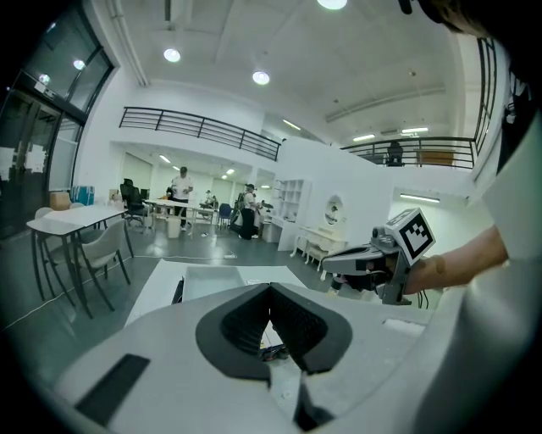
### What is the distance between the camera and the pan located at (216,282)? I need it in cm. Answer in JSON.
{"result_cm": 36.3}

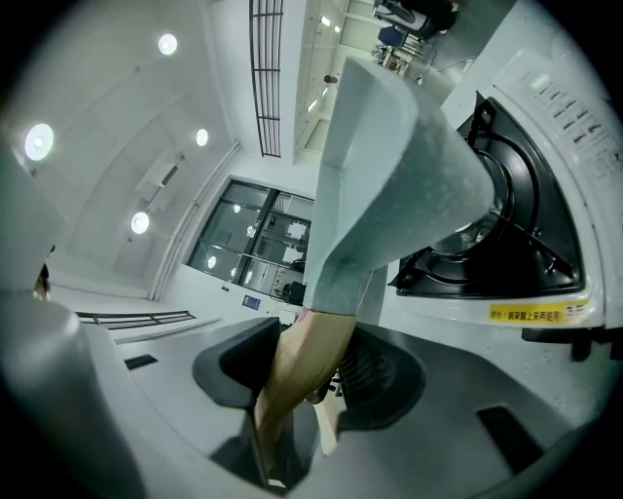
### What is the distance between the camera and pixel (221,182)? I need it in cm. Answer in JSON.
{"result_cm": 437.3}

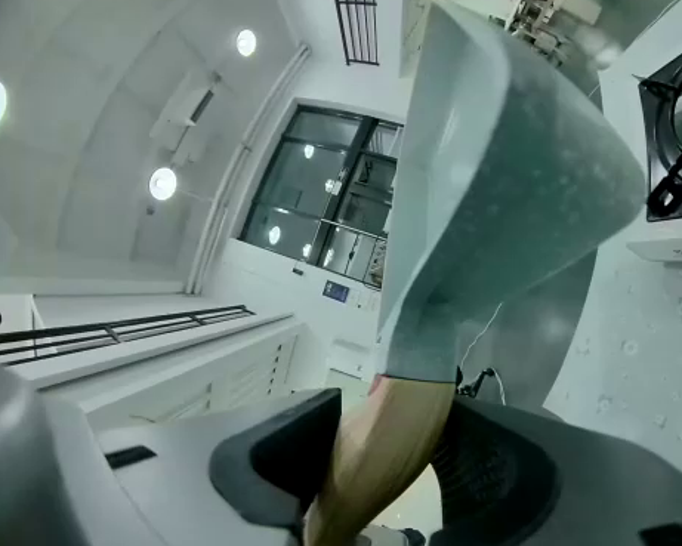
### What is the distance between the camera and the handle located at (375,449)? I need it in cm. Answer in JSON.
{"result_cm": 6.5}

